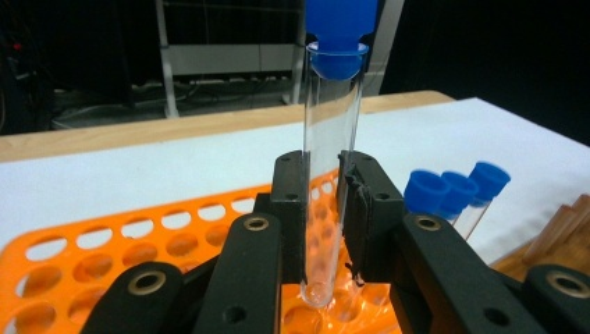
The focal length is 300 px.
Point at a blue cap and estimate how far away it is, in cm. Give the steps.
Pixel: (426, 188)
Edge pixels: (408, 185), (440, 201)
Size in pixels = sqrt((440 - 408)**2 + (201 - 185)**2) = 36 px
Real size ~ 1.3 cm
Distance = focal length * real size / size in pixels = 300 * 1.3 / 36 = 10.8 cm
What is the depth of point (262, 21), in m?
1.99
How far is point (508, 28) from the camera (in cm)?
96.9
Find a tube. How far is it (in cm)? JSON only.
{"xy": [334, 67], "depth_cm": 6.2}
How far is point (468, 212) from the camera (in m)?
0.15
